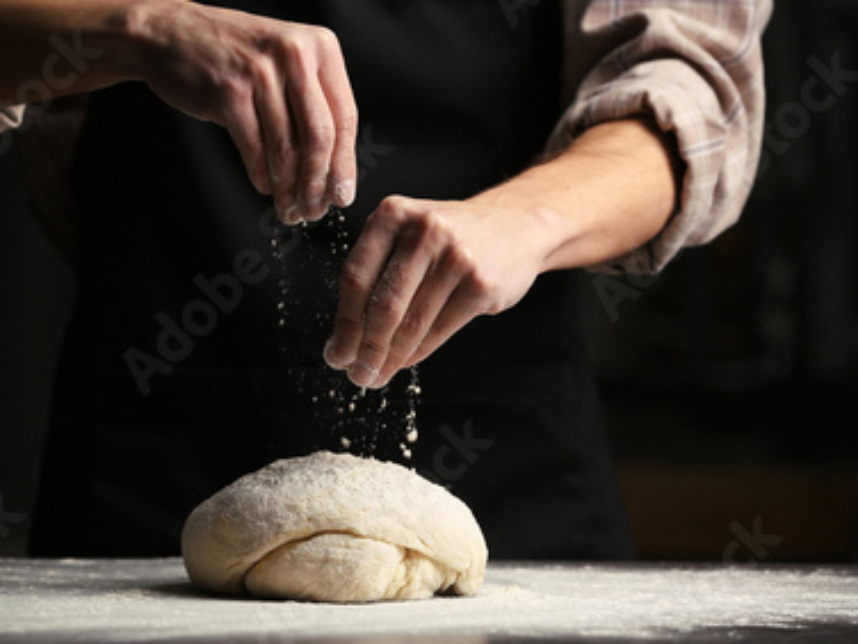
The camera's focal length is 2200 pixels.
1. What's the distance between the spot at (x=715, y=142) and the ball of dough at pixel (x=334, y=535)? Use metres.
Roughly 0.47 meters.
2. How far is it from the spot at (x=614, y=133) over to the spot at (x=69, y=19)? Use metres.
Roughly 0.43 meters.
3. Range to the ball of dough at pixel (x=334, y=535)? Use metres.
Roughly 1.45 meters.
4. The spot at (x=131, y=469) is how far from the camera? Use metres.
Roughly 1.71 meters.
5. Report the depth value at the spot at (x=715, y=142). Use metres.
Roughly 1.70 meters.
